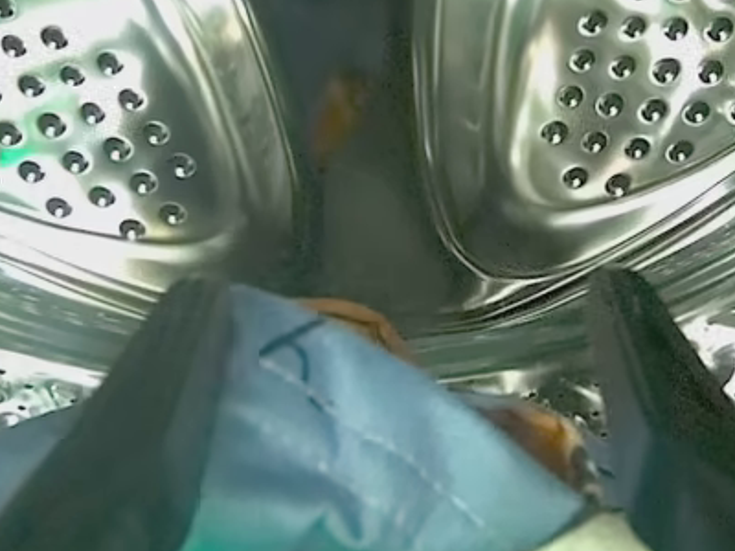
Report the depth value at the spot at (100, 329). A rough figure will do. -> I'd say 36 centimetres.
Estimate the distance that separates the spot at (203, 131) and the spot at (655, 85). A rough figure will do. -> Close to 16 centimetres.
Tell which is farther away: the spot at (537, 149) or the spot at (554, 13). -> The spot at (537, 149) is more distant.
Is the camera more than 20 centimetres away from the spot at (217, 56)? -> yes
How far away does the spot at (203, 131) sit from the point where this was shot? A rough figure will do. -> Estimated at 32 centimetres.
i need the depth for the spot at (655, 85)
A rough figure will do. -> It's 31 centimetres away.
